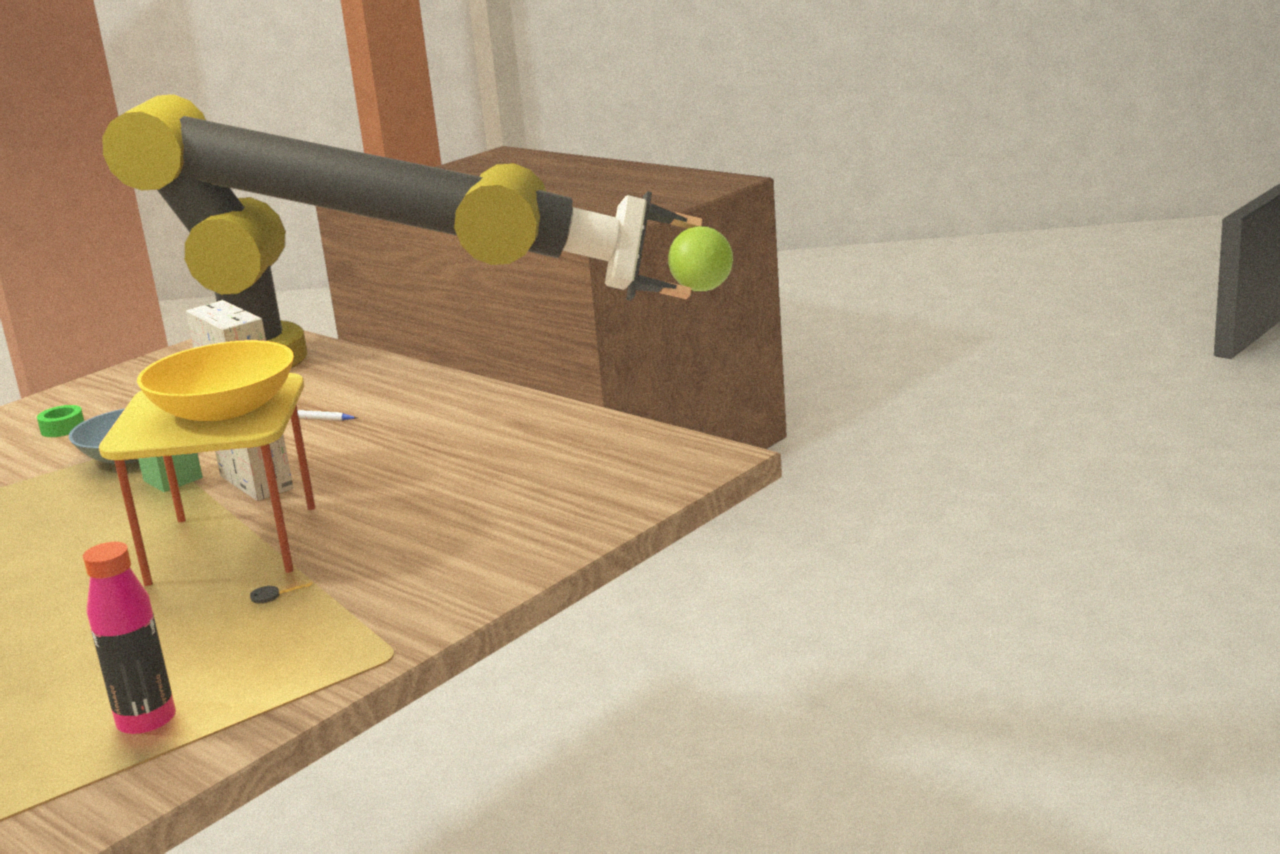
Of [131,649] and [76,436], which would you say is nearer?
[131,649]

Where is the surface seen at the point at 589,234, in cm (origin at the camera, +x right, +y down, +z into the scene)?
(-5.5, -21.1, 168.1)

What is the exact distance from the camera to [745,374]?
10.574ft

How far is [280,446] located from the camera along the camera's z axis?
145.8 cm

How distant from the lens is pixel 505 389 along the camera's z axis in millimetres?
1678

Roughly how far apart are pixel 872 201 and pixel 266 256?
3155mm

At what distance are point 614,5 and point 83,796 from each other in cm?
371.1

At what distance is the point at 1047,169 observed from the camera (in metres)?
4.62

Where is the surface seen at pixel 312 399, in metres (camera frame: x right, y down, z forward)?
(-0.363, -0.030, 1.700)

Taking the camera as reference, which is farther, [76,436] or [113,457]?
[76,436]

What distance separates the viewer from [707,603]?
8.990 ft

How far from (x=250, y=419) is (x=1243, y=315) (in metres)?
2.89

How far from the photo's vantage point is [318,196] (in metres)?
1.69

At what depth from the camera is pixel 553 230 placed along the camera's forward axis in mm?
1664

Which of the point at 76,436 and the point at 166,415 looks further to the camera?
the point at 76,436

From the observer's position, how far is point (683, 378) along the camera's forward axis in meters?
3.07

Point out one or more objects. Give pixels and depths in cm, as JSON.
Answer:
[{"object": "key", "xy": [275, 591], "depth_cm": 127.4}]

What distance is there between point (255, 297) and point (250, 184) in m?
0.14
